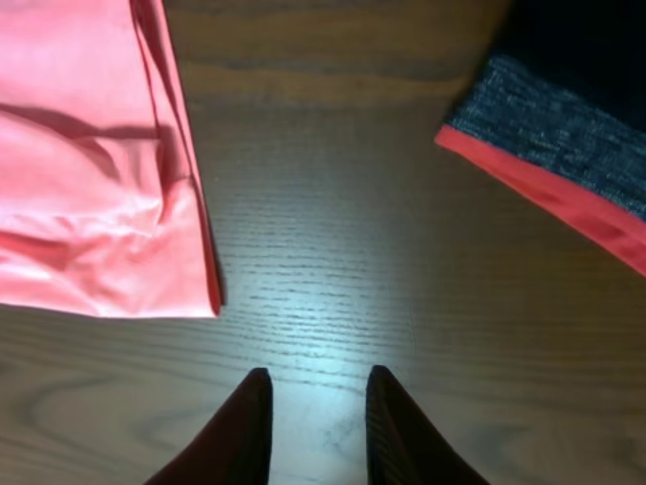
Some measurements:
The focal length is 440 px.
Pixel column 459, row 61 is at a depth of 0.204m.
Pixel column 522, row 449 appears at a camera distance of 0.264m.
The estimated depth of pixel column 92, row 325 from the camera is 0.291m.
Between pixel column 559, row 293 and pixel column 241, row 388, the object deeper in the scene is pixel column 559, row 293.
Going straight from pixel column 241, row 388 to pixel column 459, row 61 covers 0.184m.
The distance of pixel column 92, row 325 from pixel column 522, row 449 is about 0.286m.
The scene depth at pixel column 86, row 317 is 0.289m.
